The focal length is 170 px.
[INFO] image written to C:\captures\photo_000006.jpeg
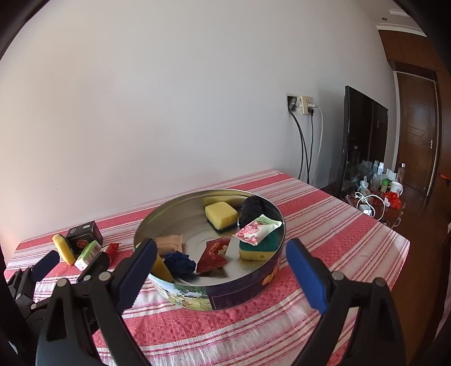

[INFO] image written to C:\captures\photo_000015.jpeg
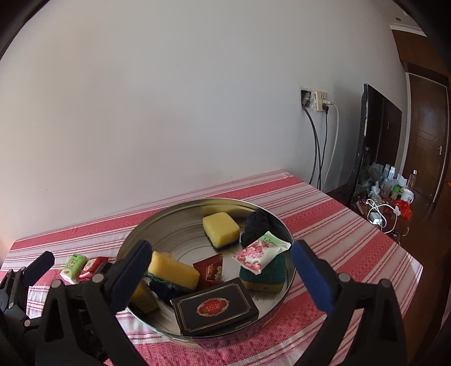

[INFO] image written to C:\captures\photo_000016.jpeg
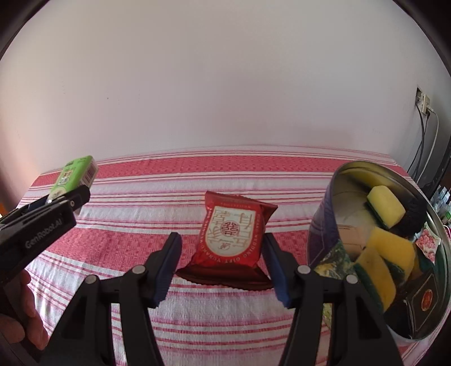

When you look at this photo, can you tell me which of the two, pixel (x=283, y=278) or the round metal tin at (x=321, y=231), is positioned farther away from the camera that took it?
the round metal tin at (x=321, y=231)
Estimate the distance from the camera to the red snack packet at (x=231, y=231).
around 11.2 cm
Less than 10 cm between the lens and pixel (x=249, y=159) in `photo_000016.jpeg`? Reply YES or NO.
NO
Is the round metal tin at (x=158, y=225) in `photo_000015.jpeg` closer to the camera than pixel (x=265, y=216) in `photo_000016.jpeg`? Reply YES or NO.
NO
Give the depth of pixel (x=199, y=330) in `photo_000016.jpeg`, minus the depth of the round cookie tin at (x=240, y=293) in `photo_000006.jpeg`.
-7.9 cm
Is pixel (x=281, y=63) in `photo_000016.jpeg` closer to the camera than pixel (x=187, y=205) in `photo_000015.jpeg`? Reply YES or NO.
YES
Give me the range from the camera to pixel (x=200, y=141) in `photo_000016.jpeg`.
around 33.8 cm
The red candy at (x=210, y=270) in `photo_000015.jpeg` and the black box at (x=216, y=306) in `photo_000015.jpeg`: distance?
around 6.9 cm
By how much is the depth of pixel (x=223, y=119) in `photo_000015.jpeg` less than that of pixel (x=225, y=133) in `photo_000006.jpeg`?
9.3 cm
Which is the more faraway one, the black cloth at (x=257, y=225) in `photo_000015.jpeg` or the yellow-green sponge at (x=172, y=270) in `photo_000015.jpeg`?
the black cloth
